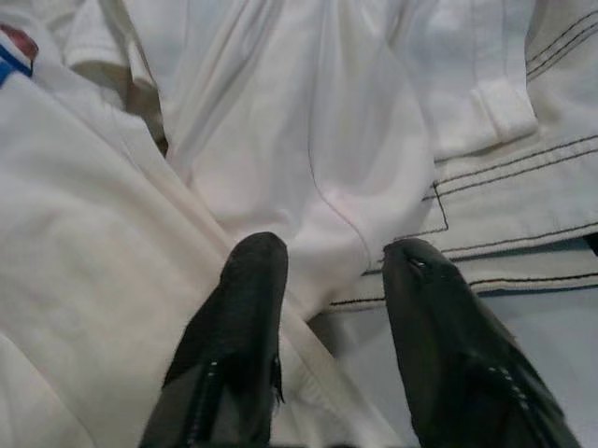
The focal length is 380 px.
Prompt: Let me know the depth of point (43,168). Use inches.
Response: I'd say 5.2 in.

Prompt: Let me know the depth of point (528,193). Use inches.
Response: I'd say 5.6 in.

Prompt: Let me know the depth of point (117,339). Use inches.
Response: I'd say 4.4 in.

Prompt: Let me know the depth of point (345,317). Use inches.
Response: I'd say 5.8 in.

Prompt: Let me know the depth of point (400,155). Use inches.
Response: I'd say 6.0 in.

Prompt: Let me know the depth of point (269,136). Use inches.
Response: I'd say 5.3 in.

